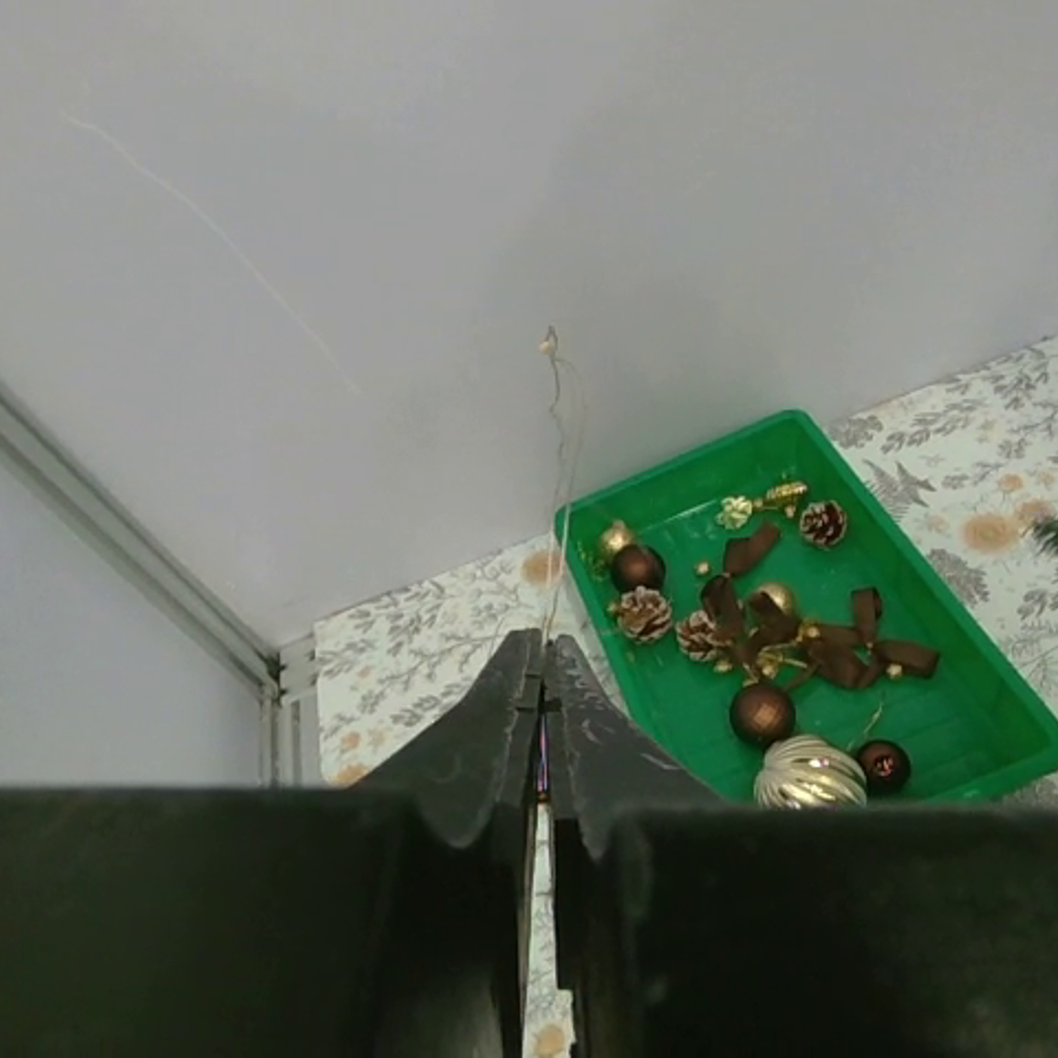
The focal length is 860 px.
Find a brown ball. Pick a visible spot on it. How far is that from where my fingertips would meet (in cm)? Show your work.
Where the fingertips would meet: pixel (540, 649), depth ≈ 14.9 cm
Brown ball: pixel (761, 710), depth ≈ 61.7 cm
Forward = object depth - fingertip depth = 61.7 - 14.9 = 46.8 cm
Right of the fingertips ≈ 15.2 cm
Down from the fingertips ≈ 10.5 cm
Straight-line distance = sqrt(forward^2 + right^2 + down^2) = sqrt(46.8^2 + 15.2^2 + 10.5^2) = 50.3 cm
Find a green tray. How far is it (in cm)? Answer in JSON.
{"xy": [977, 732], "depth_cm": 59.9}
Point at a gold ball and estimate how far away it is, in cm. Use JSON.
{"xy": [616, 538], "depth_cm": 76.9}
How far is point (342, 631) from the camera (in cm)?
84.6
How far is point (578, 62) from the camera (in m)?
0.54
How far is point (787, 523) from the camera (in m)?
0.76
